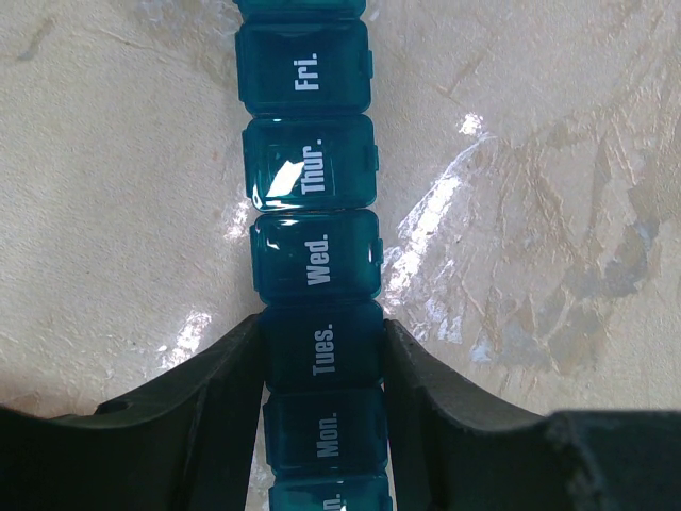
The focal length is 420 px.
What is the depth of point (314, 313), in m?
0.13
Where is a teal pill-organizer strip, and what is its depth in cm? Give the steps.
Pixel: (315, 164)
Edge pixels: (245, 166), (377, 161)
Span in the image = sqrt((377 - 245)**2 + (166 - 161)**2) = 132 px
True span ~ 4.1 cm
Distance = focal length * true span / span in the image = 420 * 4.1 / 132 = 13.0 cm
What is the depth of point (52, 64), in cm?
13.6
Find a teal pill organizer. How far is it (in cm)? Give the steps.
Pixel: (320, 433)
Edge pixels: (323, 393), (328, 475)
Span in the image = sqrt((328 - 323)**2 + (475 - 393)**2) = 82 px
True span ~ 2.8 cm
Distance = focal length * true span / span in the image = 420 * 2.8 / 82 = 14.3 cm
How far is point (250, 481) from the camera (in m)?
0.16
